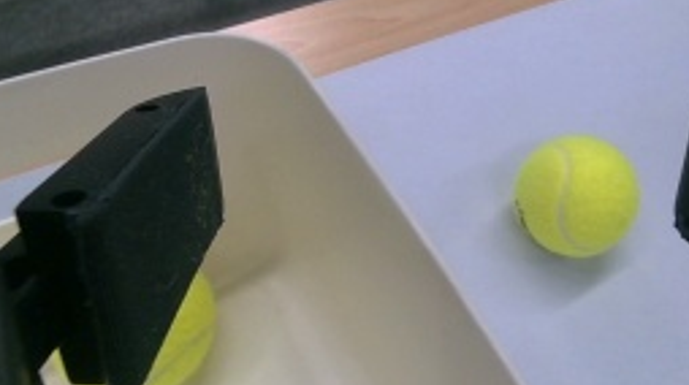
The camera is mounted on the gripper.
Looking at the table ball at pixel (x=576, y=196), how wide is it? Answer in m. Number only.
0.063
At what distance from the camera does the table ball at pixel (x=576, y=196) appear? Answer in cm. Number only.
29.5
